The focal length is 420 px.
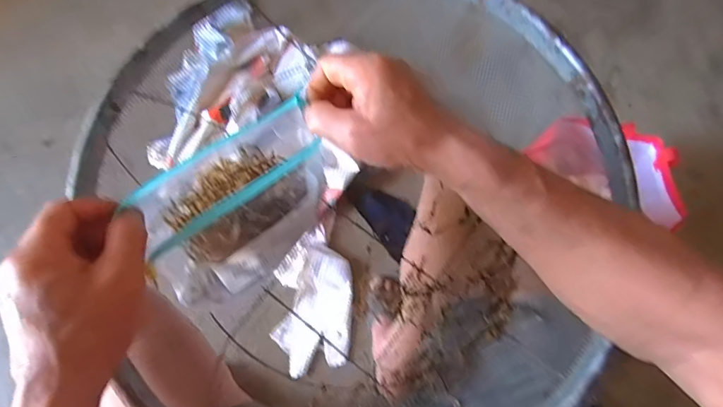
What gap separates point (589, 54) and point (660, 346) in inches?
49.50

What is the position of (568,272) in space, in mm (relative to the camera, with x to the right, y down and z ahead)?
(149, 49, 302)

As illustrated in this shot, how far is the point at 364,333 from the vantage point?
84.3cm

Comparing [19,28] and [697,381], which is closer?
[697,381]

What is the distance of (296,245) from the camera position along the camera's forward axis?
0.887 m

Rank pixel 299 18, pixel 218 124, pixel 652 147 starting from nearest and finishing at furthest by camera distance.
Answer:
pixel 652 147
pixel 218 124
pixel 299 18

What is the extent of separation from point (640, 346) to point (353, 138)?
25.8cm

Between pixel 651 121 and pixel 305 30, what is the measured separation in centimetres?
106.8

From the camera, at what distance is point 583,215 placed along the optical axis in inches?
11.15

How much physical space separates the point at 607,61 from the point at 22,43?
5.892ft

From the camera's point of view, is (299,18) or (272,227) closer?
(272,227)

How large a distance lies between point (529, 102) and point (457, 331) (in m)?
0.267

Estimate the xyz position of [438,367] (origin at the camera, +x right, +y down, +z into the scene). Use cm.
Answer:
(7.7, 16.3, 41.8)

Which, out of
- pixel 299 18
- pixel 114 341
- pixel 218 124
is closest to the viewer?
pixel 114 341

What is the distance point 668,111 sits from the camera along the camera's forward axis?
1.175m

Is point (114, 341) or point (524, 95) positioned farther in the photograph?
point (524, 95)

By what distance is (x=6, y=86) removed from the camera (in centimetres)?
119.1

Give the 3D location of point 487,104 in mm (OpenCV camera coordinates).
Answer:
(157, -124, 524)

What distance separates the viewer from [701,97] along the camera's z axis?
1.169 meters

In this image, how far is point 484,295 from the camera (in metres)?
0.442

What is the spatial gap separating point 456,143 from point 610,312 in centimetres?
16.6

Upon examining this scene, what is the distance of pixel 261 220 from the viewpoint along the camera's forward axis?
0.349 meters

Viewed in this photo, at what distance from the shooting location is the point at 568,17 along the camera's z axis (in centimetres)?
140.7
